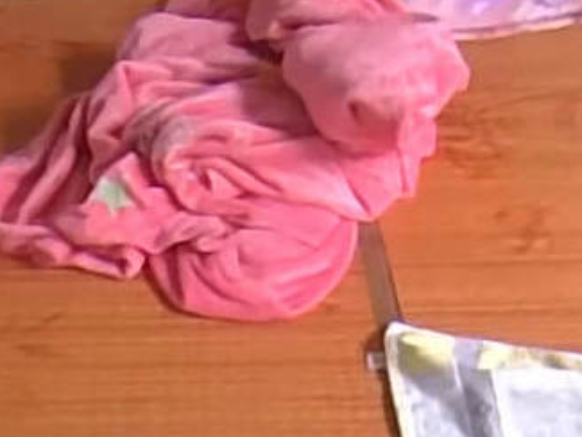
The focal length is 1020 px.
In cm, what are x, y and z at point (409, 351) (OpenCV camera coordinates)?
(11.9, 13.5, 104.7)

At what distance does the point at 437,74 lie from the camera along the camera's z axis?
3.889 ft

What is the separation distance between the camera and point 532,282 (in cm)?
120.8

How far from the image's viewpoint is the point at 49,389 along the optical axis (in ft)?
3.268

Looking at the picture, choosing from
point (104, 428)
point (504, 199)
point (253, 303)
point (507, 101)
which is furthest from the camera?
point (507, 101)

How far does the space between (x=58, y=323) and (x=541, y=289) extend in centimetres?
54.9

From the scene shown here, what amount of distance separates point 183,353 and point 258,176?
0.242m

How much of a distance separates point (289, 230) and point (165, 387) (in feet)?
0.837

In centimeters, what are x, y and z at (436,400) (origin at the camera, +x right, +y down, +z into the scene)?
(14.2, 17.9, 101.9)

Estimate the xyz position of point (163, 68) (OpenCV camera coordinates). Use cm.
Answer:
(-15.7, -18.4, 126.2)

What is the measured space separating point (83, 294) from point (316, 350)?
0.258m

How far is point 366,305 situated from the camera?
1136mm

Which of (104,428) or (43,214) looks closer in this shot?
(104,428)

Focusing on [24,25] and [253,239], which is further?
[24,25]

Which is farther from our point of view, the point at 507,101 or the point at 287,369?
the point at 507,101

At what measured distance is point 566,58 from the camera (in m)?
1.558

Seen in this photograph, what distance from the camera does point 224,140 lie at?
1151 millimetres

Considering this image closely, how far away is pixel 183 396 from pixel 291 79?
0.419 meters

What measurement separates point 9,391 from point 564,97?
87.3 cm

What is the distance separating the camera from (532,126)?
4.599 ft

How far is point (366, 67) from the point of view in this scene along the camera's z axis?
3.800 ft

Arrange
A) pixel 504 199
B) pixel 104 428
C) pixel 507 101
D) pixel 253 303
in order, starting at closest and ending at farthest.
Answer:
pixel 104 428 < pixel 253 303 < pixel 504 199 < pixel 507 101

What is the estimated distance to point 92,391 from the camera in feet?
3.278
